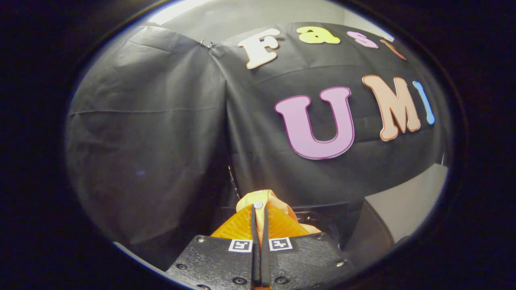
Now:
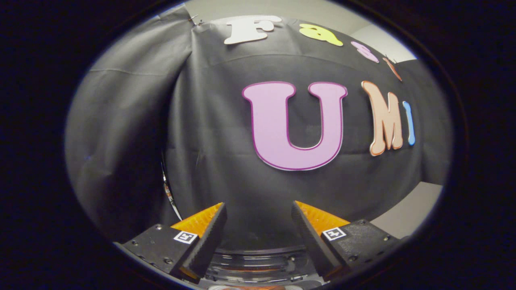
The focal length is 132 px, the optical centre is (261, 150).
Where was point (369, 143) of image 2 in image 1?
[379, 130]
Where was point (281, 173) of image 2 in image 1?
[312, 161]
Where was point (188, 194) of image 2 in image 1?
[249, 182]
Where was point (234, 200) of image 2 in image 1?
[281, 184]
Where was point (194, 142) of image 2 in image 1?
[250, 147]
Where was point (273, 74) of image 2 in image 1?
[292, 90]
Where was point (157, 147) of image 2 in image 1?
[225, 153]
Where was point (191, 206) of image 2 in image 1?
[251, 190]
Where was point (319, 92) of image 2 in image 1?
[328, 98]
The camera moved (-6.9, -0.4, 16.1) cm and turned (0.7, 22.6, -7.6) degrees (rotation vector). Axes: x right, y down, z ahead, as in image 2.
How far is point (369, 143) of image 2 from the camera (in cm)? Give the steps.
Match in image 1: (379, 130)
Lens distortion: too large to triangulate
Depth ~ 33.0 cm
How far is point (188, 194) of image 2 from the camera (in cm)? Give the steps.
Match in image 1: (249, 182)
Lens distortion: too large to triangulate
Depth ~ 29.3 cm
